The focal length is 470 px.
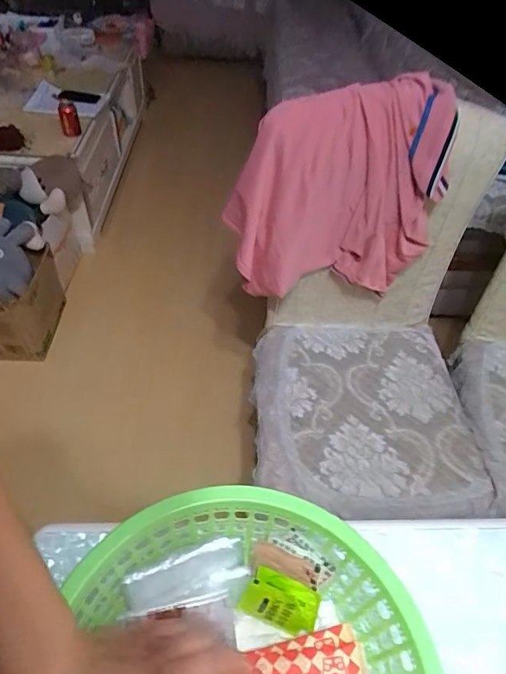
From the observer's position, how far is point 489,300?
3.671 feet

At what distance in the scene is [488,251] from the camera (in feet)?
4.866

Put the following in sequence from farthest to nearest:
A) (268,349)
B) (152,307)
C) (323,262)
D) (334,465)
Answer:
1. (152,307)
2. (268,349)
3. (323,262)
4. (334,465)

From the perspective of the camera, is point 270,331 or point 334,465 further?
point 270,331

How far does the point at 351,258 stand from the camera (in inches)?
39.81

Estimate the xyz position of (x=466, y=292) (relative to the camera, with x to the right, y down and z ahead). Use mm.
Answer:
(722, -150, 1609)

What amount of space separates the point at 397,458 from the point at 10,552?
0.771 m

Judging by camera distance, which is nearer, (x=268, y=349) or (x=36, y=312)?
(x=268, y=349)

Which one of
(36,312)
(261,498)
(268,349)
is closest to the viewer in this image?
(261,498)

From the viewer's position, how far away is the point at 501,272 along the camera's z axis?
1.066m

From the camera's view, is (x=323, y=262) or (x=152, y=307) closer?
(x=323, y=262)

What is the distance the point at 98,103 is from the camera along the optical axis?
1.901 meters

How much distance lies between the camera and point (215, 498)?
0.463 meters

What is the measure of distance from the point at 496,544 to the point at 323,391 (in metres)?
0.530

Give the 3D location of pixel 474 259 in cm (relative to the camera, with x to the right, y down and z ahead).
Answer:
(70.3, -24.5, 151.1)

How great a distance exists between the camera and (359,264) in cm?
101.0

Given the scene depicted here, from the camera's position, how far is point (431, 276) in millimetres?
1071

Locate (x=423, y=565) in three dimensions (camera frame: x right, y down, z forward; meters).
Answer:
(0.192, 0.256, 0.536)

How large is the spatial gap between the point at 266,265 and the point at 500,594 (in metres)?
0.718

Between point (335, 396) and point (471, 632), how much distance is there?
0.569 meters

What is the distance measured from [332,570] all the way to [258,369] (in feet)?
2.203

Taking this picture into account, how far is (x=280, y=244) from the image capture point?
101.7 cm

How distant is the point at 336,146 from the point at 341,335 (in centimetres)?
45.6
